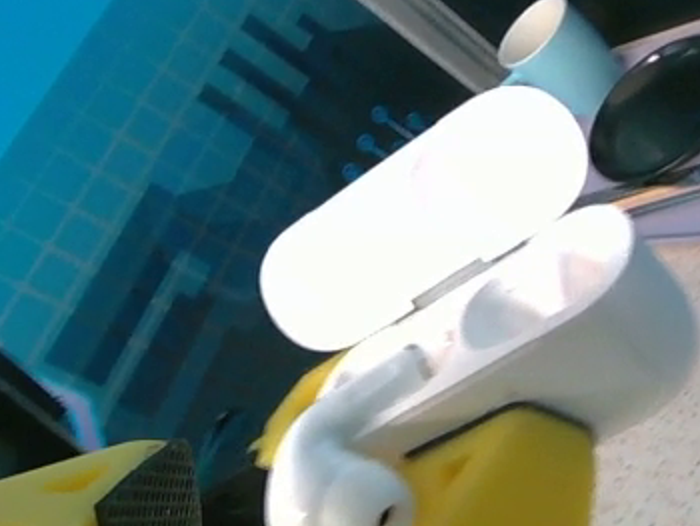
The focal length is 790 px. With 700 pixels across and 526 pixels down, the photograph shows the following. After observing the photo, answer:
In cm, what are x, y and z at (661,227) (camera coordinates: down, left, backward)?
(-2.7, -24.1, -58.3)

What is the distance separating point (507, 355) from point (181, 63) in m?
0.696

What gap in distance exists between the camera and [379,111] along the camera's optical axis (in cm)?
84.3

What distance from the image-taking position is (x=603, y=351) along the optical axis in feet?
0.338

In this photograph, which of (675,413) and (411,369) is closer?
(411,369)

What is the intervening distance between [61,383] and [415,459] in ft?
2.069

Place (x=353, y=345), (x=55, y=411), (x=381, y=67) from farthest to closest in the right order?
(x=381, y=67) > (x=55, y=411) > (x=353, y=345)

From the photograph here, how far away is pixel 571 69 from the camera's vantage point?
26.90 inches

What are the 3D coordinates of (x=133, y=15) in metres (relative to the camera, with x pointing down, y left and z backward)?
(-0.227, 0.196, -0.729)

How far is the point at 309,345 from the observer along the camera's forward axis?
0.448ft

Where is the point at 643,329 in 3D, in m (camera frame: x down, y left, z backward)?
(0.009, -0.039, -0.103)

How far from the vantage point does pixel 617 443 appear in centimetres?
52.7

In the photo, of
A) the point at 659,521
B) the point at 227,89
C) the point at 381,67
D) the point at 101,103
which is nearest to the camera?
the point at 659,521

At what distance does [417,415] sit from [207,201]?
2.170ft

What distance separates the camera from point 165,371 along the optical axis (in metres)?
0.733

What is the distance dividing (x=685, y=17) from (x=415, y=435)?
0.696m

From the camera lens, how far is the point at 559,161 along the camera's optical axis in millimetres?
111

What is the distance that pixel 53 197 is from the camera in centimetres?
69.6

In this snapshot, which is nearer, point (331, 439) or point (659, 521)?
point (331, 439)

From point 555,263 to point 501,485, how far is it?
0.102ft

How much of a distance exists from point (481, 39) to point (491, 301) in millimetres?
804

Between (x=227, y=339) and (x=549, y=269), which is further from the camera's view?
(x=227, y=339)

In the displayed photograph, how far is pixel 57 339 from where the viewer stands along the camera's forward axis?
2.276 ft
